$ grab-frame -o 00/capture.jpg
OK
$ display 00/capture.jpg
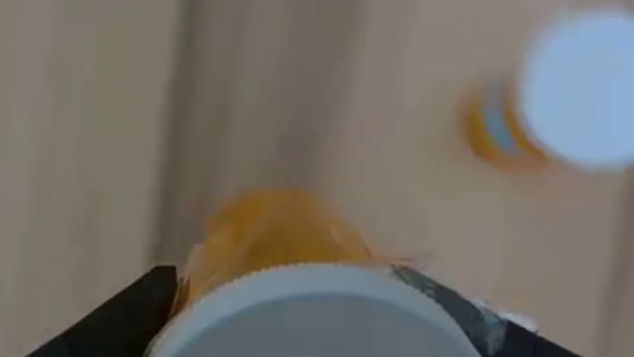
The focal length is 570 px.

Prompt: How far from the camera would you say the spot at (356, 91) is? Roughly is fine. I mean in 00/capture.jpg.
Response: That's 24 cm.

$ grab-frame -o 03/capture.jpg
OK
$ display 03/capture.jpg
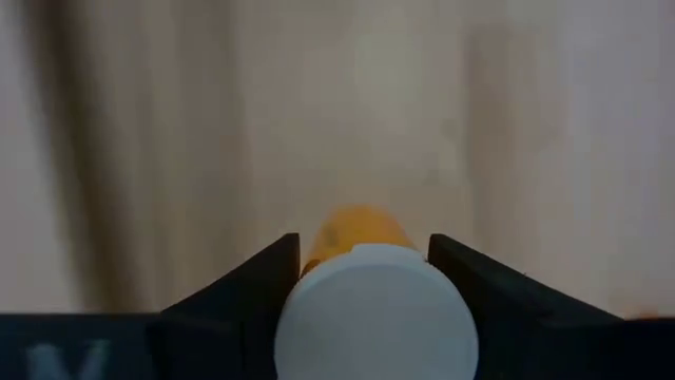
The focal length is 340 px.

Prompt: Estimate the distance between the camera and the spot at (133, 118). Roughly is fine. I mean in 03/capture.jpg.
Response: The depth is 17 cm.

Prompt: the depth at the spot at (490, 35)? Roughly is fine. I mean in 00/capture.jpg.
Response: Depth: 24 cm.

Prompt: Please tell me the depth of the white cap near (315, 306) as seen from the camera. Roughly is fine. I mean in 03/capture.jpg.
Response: Looks like 7 cm.

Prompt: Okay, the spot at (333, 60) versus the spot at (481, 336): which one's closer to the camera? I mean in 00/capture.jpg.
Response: The spot at (481, 336) is in front.

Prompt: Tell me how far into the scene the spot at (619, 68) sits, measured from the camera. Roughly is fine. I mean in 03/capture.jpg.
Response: I'd say 16 cm.

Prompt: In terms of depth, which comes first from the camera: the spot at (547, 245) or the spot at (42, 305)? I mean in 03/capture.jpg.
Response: The spot at (42, 305) is nearer the lens.

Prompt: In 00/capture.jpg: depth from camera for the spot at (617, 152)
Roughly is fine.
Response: Estimated at 18 cm.

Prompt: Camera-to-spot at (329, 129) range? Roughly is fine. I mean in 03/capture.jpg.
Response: That's 17 cm.

